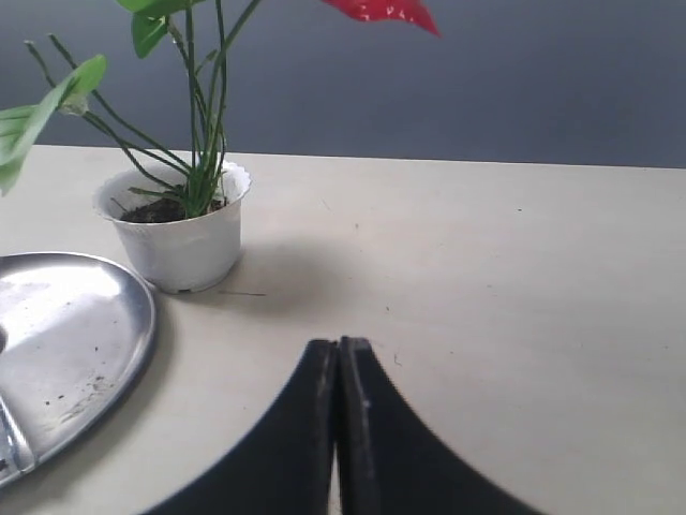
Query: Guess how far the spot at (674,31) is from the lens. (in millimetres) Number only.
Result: 759
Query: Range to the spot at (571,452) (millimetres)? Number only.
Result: 318
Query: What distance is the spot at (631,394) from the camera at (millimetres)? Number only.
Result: 353
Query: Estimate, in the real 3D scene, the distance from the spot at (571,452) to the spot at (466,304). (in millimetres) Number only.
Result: 141
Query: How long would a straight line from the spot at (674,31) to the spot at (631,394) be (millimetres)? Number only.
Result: 633
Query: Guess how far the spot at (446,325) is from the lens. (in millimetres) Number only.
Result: 413
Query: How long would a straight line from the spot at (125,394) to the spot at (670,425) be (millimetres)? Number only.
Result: 353
